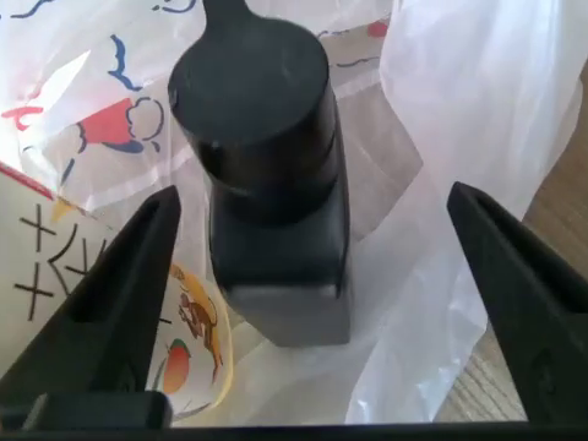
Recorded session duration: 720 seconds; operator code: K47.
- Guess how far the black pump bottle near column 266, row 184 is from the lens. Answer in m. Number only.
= 0.081
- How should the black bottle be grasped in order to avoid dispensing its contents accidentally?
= Grip the bottle by the sides of its body and avoid pressing down on the top.
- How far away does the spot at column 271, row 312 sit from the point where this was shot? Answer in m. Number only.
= 0.114
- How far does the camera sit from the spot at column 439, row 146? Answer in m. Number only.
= 0.168
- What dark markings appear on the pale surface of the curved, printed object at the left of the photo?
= Cross-shaped strokes
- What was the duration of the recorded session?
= 720 seconds
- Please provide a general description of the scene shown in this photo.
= A black bottle with a pump-style top stands between two dark gripper fingers. Crinkled, translucent plastic with colourful printing lies around it, and a curved, decorated object is at the left. Part of a brown surface is visible at the right.
